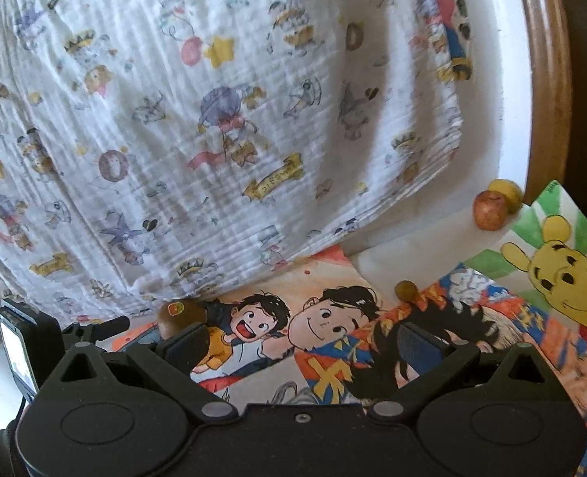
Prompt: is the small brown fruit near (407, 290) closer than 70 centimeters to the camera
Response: yes

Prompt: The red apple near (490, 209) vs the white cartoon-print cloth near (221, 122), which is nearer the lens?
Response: white cartoon-print cloth

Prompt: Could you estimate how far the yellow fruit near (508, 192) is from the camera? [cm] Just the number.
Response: 40.3

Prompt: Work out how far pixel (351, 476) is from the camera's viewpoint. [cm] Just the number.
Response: 3.6

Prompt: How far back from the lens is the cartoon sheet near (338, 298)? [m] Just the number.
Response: 0.372

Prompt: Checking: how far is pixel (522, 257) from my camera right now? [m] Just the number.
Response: 0.339

